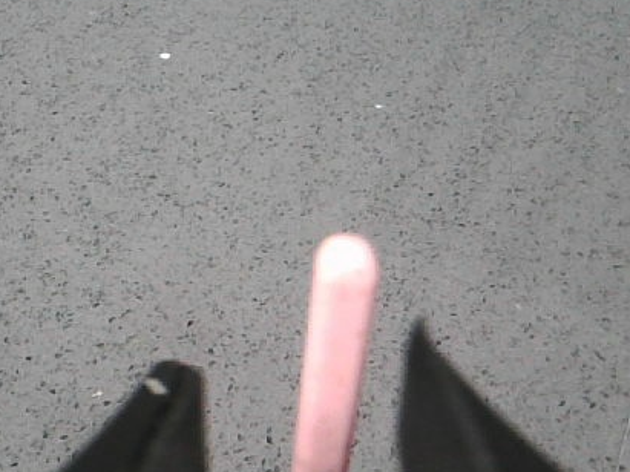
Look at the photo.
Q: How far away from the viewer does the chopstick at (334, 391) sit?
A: About 98 millimetres.
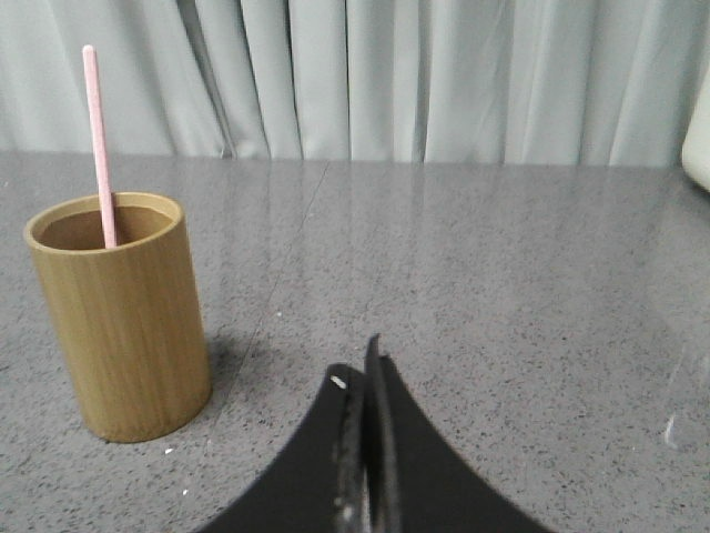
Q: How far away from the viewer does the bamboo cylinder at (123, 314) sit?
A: About 288 millimetres.
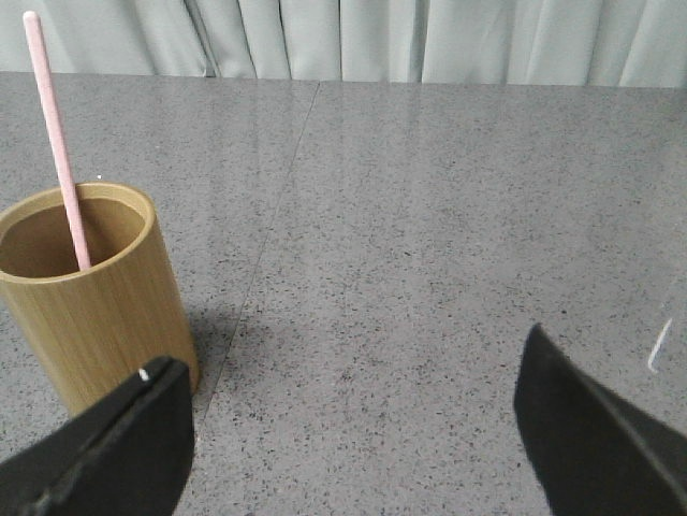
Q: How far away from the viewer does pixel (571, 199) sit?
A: About 499 millimetres.
